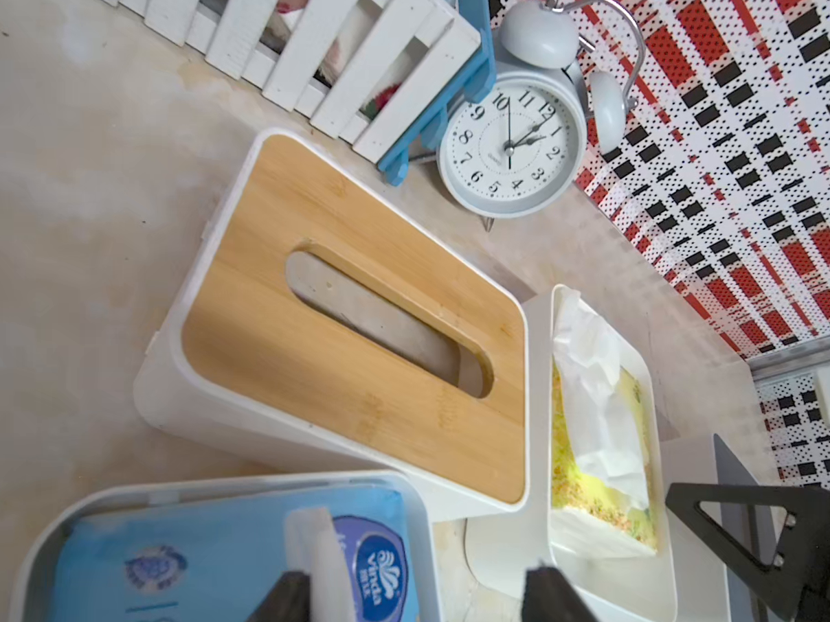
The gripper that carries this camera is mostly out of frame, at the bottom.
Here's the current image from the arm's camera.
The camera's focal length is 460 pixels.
How far forward along the approach axis does the blue pack at x=205, y=613 sit relative to the gripper's fingertips? Use a full sentence.

The along-axis distance from the fingertips to the blue pack at x=205, y=613 works out to 16 mm.

Check the distance from my fingertips to the white tuft at x=321, y=570. Use a full sentence.

The gap from the gripper tips to the white tuft at x=321, y=570 is around 21 mm.

Left of the end effector or right of it, where's the blue pack at x=205, y=613? Use a full sentence.

To grasp the blue pack at x=205, y=613, the jaws have to slide left.

From the camera's perspective on the wrist, up or down to point at the blue pack at x=205, y=613? Use a full sentence.

For pointing at the blue pack at x=205, y=613, the required shift in the wrist image is down.

